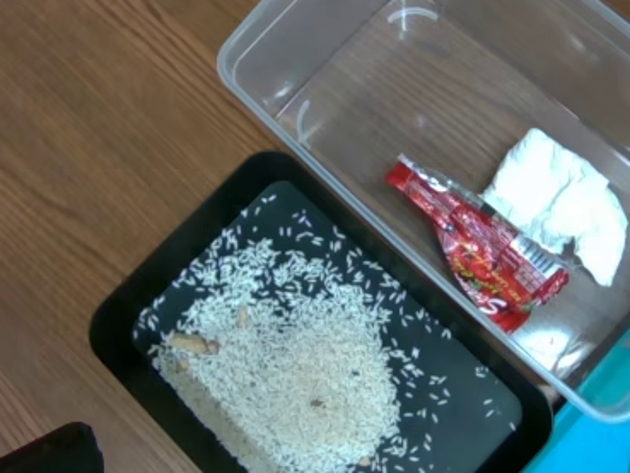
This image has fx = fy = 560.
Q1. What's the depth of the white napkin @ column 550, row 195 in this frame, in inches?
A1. Depth: 14.6 in.

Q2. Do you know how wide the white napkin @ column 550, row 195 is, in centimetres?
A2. My estimate is 6.2 cm.

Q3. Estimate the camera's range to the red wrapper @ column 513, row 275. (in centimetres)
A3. 36.2 cm or so.

